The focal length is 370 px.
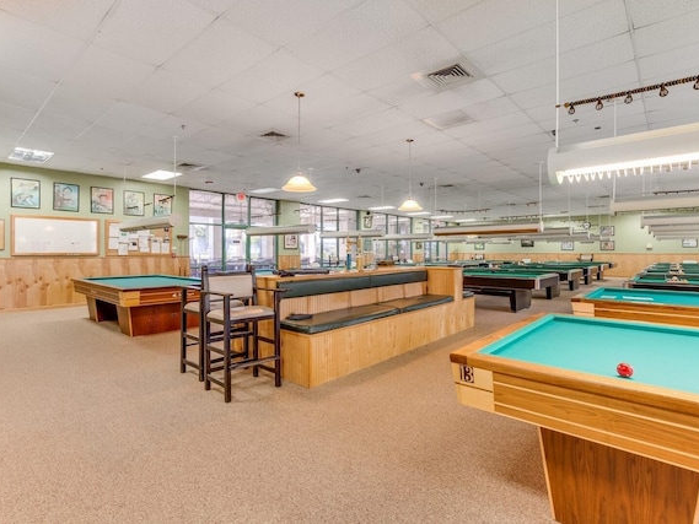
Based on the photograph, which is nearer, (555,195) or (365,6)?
(365,6)

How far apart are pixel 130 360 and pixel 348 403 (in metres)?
3.08

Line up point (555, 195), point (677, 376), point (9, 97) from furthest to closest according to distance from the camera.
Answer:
point (555, 195) → point (9, 97) → point (677, 376)

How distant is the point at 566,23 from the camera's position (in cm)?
320

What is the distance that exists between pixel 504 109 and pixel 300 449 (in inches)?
199

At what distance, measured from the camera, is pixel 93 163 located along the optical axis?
333 inches

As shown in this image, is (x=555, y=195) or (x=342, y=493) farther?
(x=555, y=195)

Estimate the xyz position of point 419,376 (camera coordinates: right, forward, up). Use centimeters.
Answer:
(79, 413, -128)

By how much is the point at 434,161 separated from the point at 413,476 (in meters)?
7.03

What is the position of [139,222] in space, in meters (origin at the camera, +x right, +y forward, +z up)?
(-3.81, 6.85, 0.72)

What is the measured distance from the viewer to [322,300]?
4870 mm

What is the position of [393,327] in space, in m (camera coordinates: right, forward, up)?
(0.58, 4.85, -0.85)

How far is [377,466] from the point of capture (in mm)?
2406

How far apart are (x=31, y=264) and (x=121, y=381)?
23.3 feet

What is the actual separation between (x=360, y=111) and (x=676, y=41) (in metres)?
3.48

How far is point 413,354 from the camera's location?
5.00 m

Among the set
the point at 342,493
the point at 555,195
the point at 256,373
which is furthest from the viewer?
the point at 555,195

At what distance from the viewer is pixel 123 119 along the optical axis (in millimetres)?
5727

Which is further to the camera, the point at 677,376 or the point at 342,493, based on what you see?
the point at 342,493

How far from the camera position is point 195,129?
20.1 ft

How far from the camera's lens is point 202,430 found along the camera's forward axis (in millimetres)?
2937

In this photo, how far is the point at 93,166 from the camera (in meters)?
8.70

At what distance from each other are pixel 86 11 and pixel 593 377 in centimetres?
446
